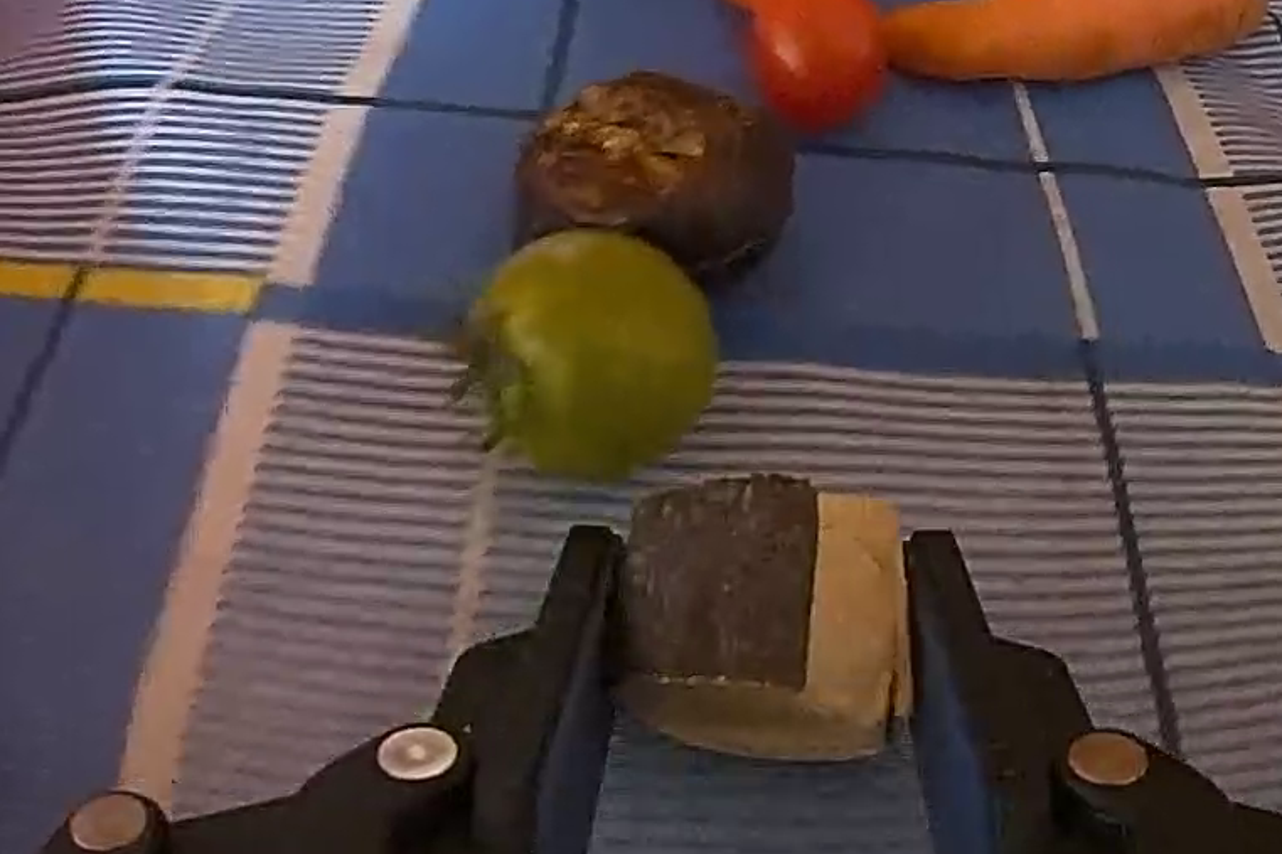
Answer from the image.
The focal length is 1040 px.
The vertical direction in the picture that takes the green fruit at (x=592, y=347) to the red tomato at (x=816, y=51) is up.
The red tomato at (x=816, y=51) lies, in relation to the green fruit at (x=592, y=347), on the right side of it in the image.
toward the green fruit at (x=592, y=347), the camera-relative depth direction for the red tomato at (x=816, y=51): closer
